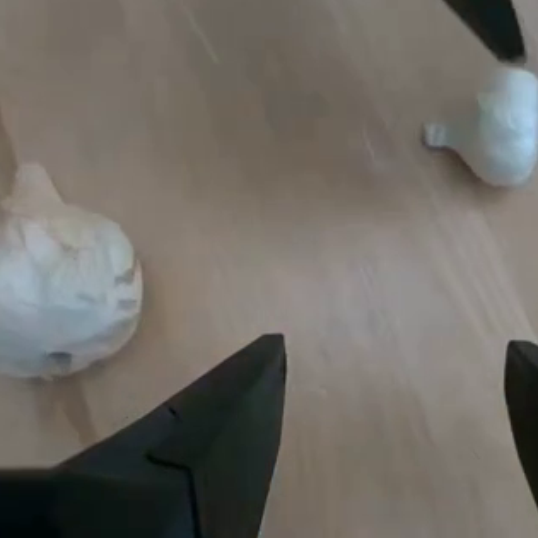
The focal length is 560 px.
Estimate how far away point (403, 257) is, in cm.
18.6
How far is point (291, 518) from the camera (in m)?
0.162
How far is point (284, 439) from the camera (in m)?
0.167
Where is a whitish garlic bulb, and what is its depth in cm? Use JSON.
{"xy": [48, 280], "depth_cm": 12.8}
